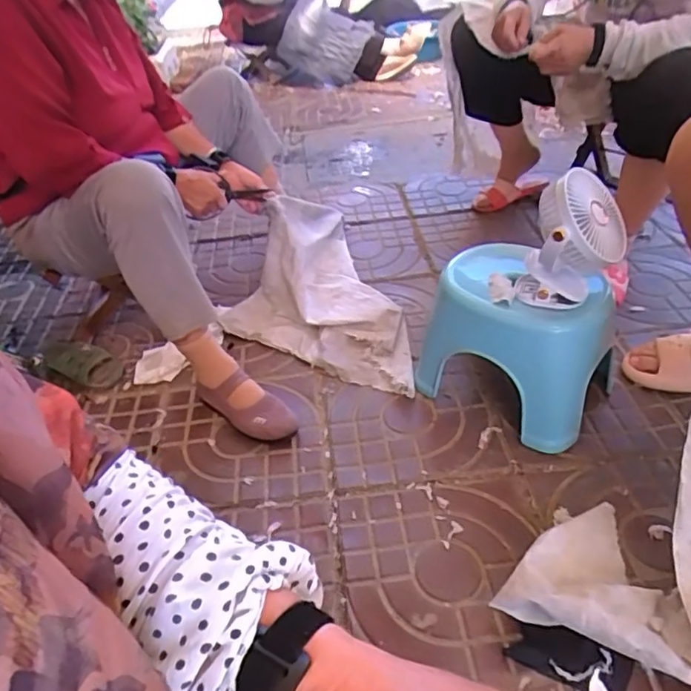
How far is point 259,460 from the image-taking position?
103.5 centimetres

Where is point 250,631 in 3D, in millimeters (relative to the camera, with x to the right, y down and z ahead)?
(-46, 137, 276)

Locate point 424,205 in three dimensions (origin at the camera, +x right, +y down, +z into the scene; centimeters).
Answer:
(24.4, -43.3, 177.6)

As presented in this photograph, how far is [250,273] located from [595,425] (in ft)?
3.02

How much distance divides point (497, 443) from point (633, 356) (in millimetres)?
343

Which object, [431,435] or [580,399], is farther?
[431,435]

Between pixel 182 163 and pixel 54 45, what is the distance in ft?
1.07

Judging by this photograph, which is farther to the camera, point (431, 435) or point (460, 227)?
point (460, 227)

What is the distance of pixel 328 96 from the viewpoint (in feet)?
8.73

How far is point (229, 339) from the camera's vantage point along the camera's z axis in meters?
1.28

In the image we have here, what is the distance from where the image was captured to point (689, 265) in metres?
1.45

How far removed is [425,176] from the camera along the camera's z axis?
1.98 m

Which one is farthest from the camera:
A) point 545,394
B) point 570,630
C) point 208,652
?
point 545,394

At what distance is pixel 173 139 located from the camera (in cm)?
129.5

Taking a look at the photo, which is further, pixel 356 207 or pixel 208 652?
pixel 356 207

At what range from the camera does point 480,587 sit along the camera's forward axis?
2.683ft

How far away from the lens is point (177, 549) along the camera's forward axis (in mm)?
306

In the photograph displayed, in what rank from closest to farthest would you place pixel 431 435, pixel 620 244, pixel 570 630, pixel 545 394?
pixel 570 630, pixel 620 244, pixel 545 394, pixel 431 435

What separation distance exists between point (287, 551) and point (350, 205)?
1571mm

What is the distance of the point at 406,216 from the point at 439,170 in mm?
340

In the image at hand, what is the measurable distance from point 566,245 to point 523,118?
2.987 ft

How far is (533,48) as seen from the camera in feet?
3.95

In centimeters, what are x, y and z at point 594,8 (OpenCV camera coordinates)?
(58.0, -78.3, 133.8)
